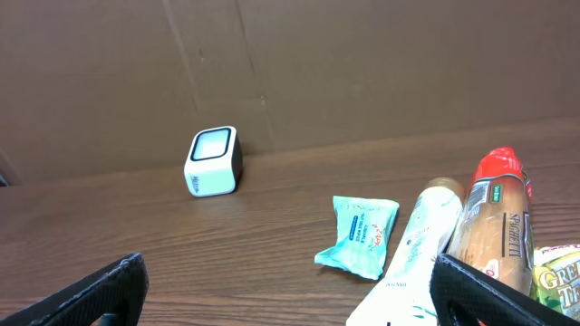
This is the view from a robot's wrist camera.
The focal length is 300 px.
Query: How far forward along the gripper's pointing direction does the teal snack packet at x=365, y=215 sit relative to the gripper's fingertips, in cm? Return JSON.
Result: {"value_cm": 22.1}
Query: Please say if the green packet at x=556, y=259 is on the left or right of the tool. Return JSON.
Result: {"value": "right"}
Query: Relative to my gripper, is the teal snack packet at x=365, y=215 on the left or the right? Return JSON.
Result: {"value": "right"}
Query: Would the gripper still be short of the green packet at x=556, y=259 after advancing 23 cm in the direction it points? Return JSON.
Result: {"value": false}
